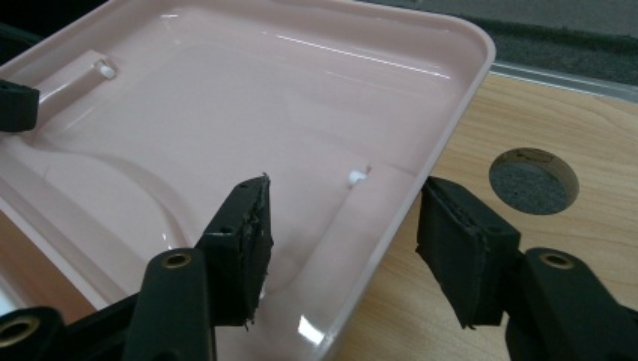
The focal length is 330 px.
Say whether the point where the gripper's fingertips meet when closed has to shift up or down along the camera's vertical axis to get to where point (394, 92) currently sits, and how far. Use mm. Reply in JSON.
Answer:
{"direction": "up", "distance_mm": 50}

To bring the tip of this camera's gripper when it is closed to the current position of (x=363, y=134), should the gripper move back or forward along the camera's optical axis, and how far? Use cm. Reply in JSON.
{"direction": "forward", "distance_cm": 3.7}

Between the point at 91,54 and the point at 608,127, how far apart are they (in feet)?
1.07

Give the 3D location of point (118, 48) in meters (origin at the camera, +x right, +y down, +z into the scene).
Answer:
(-0.124, -0.081, 0.201)

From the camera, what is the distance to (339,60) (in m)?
0.18

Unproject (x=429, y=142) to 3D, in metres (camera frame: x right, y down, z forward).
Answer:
(0.045, -0.015, 0.133)

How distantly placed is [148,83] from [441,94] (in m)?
0.16

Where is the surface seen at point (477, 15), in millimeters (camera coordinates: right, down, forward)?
(567, -585, 1155)

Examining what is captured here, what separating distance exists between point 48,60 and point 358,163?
0.18 metres

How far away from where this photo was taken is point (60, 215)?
0.442 feet

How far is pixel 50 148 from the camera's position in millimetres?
169

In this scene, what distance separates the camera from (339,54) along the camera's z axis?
0.590 ft

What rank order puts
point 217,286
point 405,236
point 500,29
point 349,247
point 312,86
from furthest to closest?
point 500,29
point 405,236
point 312,86
point 349,247
point 217,286

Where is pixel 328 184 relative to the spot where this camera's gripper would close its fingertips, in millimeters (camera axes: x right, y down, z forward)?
(-5, -5, 23)

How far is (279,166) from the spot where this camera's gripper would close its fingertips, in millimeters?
46

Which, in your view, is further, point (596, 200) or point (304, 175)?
point (596, 200)

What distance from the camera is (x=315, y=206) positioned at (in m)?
0.13

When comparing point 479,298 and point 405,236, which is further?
point 405,236

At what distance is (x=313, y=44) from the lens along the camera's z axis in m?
0.19

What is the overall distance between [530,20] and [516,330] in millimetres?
1347

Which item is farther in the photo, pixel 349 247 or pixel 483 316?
pixel 349 247

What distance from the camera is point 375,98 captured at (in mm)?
162

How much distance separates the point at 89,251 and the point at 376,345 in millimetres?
141

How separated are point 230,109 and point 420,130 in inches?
3.85

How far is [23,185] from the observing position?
0.487ft

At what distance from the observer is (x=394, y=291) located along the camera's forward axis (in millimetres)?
185

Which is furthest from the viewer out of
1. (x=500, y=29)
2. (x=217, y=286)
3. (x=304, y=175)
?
(x=500, y=29)
